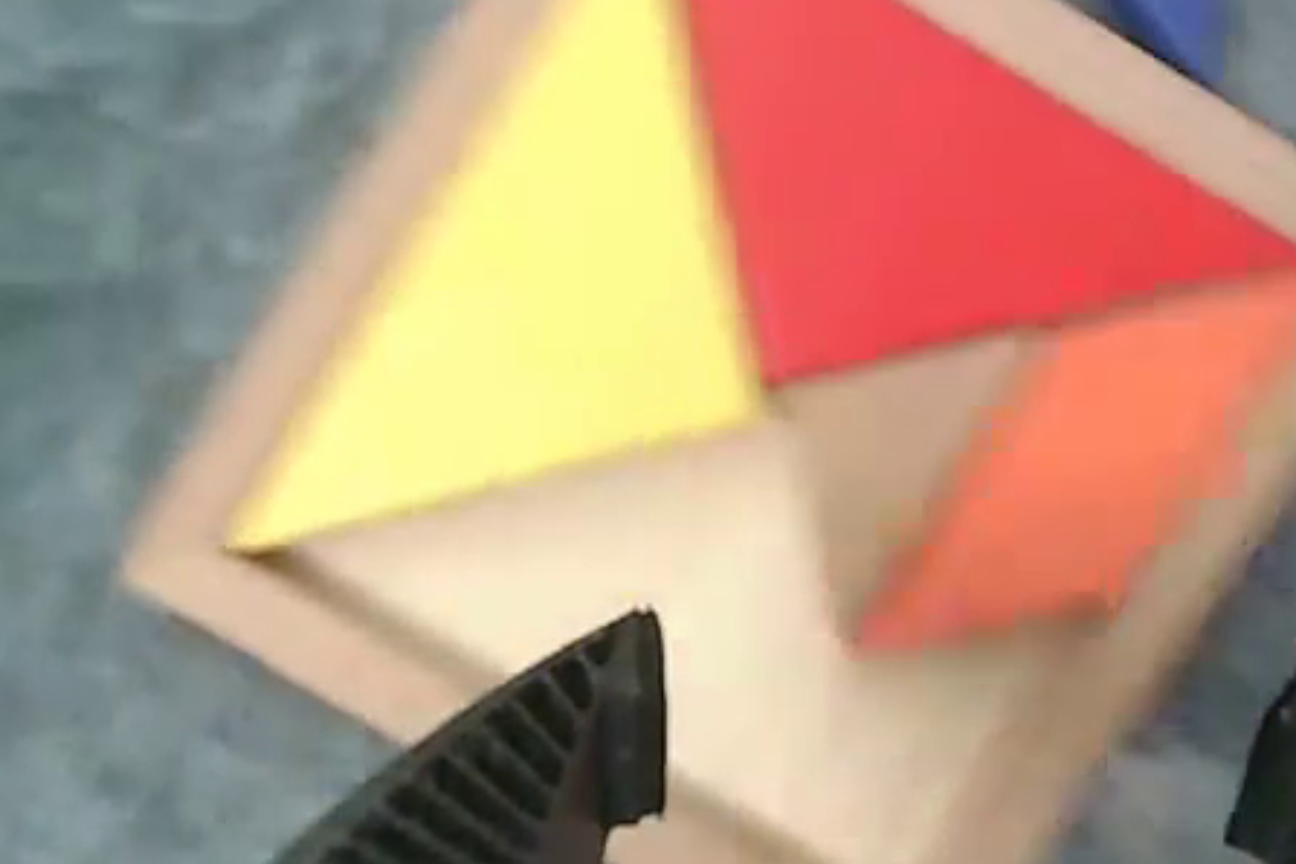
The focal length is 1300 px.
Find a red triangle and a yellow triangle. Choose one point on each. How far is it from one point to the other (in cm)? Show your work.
Red triangle: pixel (926, 137), depth ≈ 16.1 cm
Yellow triangle: pixel (520, 279), depth ≈ 16.5 cm
Offset across the image ≈ 5.4 cm
Depth offset = 16.5 - 16.1 = 0.4 cm
Total distance = √(offset across the image² + depth offset²) = √(5.4² + 0.4²) = 5.4 cm
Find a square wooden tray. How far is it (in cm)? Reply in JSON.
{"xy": [410, 198], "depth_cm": 16.7}
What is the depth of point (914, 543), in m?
0.16
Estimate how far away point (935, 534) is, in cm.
16.4
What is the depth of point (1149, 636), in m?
0.17
